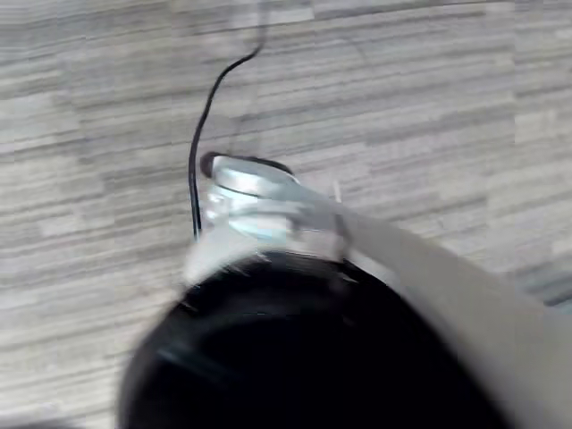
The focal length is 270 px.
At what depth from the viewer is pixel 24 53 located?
52.2 cm

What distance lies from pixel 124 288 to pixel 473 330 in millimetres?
659

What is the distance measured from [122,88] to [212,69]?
7.51 inches

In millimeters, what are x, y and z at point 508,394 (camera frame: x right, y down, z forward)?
(132, 105, 165)

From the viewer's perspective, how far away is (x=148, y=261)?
2.046ft

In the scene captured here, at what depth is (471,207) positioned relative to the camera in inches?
33.90

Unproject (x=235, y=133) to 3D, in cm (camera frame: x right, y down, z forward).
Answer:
(-13.4, -20.6, 62.6)

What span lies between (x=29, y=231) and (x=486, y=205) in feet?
4.03

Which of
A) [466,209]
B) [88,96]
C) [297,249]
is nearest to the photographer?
[297,249]

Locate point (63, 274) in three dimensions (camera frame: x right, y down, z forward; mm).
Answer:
(-499, 113, 589)

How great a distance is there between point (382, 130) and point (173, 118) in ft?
1.68

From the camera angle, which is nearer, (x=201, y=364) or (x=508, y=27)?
(x=201, y=364)

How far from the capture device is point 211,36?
59.2 centimetres

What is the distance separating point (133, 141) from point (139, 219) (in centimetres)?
17.0

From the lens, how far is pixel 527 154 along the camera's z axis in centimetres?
90.7

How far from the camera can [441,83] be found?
741 mm

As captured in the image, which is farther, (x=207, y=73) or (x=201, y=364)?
(x=207, y=73)

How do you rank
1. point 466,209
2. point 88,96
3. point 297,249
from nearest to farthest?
point 297,249
point 88,96
point 466,209

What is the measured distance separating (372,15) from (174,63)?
1.576ft

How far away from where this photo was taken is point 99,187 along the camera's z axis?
0.58 metres

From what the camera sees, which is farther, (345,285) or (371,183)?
(371,183)

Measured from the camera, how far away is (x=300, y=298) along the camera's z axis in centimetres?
18.0

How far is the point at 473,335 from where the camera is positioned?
0.21 meters
